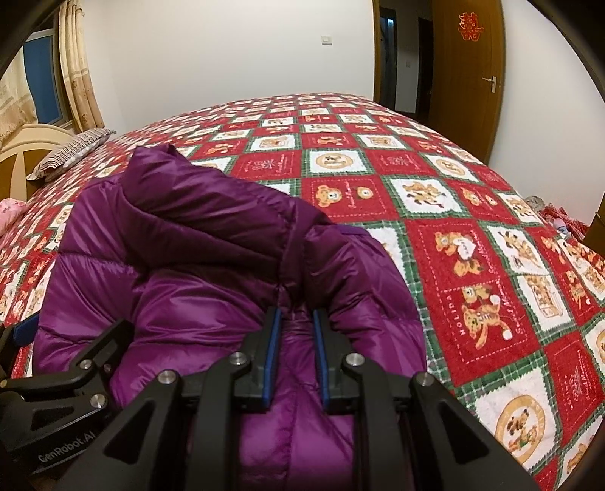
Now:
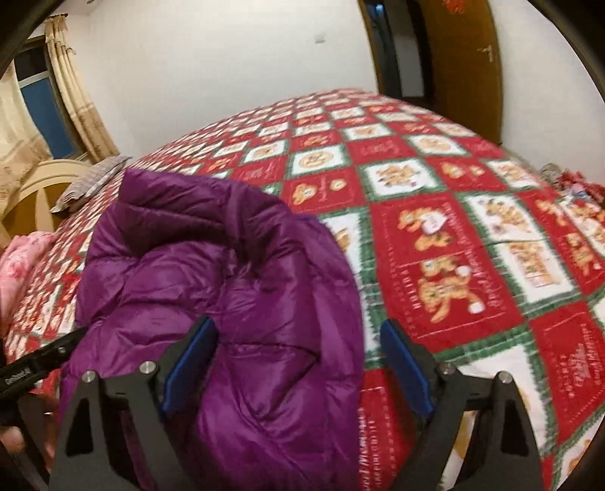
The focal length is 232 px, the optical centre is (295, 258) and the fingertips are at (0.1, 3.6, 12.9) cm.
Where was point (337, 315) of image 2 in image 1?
[407, 352]
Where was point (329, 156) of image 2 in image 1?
[349, 160]
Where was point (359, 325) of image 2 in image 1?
[424, 354]
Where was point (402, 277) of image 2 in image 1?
[447, 302]
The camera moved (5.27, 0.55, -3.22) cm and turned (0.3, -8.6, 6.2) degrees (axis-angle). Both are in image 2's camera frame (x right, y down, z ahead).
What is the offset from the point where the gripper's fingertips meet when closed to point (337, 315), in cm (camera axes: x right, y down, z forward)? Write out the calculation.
Same point in image 1: (407, 352)
Lens distortion: too large to triangulate
Estimated depth ≈ 12.0 cm
Right of the camera ≈ 2.3 cm
Down from the camera ≈ 3.1 cm
From the fingertips = (right, down, depth) − fingertips = (2.3, 3.1, 12.0) − (0.1, 3.6, 12.9) = (2.2, -0.5, -0.9) cm
Between the fingers? maybe
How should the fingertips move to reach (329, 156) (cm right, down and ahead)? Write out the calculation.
Same point in image 1: (349, 160)
Lens distortion: small
With the camera's turn undone = (349, 160) rotated by (-0.3, 8.6, -6.2) degrees = (376, 150)
Parallax in x = 376 − 329 = 47 px
Pixels from centre = 376 − 295 = 81 px
Depth = (focal length × move right − pixels from centre × move ahead) ÷ parallax = (232 × 5.27 − 81 × (-3.22)) ÷ 47 = (1222.64 − (-260.82)) ÷ 47 = 1483.46 ÷ 47 = 31.6 cm
Right of the camera ≈ 5.0 cm
Down from the camera ≈ -14.9 cm
From the fingertips = (right, down, depth) − fingertips = (5.0, -14.9, 31.6) − (0.1, 3.6, 12.9) = (4.9, -18.5, 18.7) cm
Between the fingers? no
